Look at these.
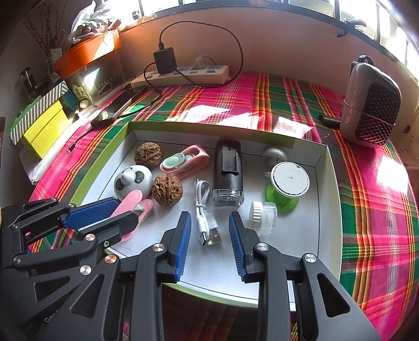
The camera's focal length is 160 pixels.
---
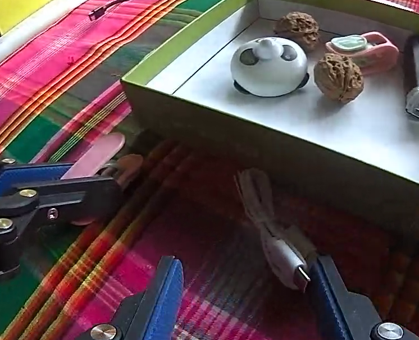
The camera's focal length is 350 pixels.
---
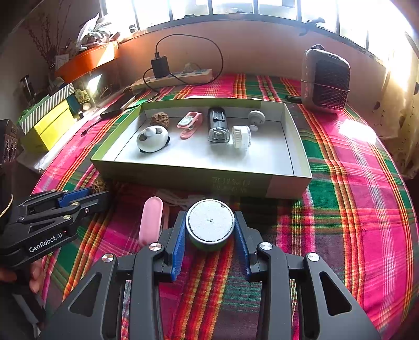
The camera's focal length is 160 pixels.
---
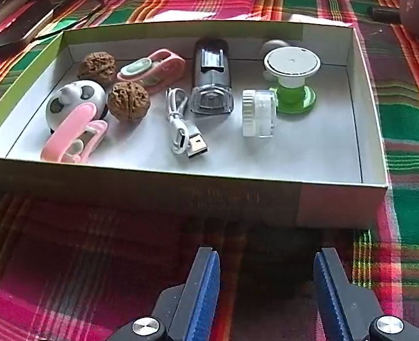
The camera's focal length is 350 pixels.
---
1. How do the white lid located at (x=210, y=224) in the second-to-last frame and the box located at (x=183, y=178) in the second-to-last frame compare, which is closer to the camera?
the white lid
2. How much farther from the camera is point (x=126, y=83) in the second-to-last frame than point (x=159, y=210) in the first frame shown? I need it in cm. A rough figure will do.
38 cm
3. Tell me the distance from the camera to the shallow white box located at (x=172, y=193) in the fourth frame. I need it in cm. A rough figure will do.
roughly 16 cm
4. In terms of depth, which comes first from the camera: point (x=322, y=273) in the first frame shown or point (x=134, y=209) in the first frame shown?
point (x=322, y=273) in the first frame shown
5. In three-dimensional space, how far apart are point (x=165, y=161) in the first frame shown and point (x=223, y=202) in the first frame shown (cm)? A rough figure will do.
roughly 7 cm
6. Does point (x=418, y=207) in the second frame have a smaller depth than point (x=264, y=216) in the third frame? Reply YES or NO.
YES
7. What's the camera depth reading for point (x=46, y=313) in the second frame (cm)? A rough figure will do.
roughly 14 cm
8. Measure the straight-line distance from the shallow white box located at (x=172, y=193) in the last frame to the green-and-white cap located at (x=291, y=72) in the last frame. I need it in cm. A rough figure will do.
roughly 10 cm
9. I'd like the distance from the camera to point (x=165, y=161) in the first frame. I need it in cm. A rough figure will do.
roughly 15 cm
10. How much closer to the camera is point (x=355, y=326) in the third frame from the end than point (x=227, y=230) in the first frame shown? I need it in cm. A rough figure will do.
6 cm
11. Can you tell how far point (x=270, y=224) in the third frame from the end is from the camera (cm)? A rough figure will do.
roughly 14 cm
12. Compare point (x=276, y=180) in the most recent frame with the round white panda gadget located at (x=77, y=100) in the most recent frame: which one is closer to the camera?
point (x=276, y=180) in the most recent frame
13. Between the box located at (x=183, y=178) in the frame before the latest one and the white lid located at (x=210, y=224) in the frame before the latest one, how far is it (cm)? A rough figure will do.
roughly 6 cm
